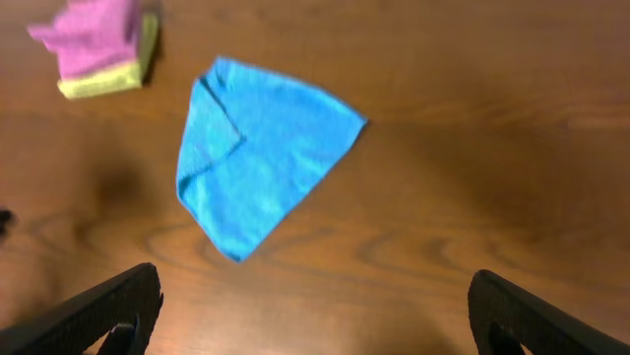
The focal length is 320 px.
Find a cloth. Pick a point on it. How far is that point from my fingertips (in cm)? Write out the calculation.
Where the fingertips would meet: at (311, 293), depth ≈ 9.5 cm
Cloth: at (272, 131), depth ≈ 52.6 cm
Ahead = object depth − fingertip depth = 52.6 − 9.5 = 43.1 cm
Right of the fingertips ≈ -6.5 cm
Down from the fingertips ≈ -10.8 cm
Total distance = √(ahead² + right² + down²) = √(43.1² + (-6.5)² + (-10.8)²) = 44.9 cm
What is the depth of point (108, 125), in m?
0.581
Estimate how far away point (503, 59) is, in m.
0.525
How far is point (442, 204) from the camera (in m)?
0.451
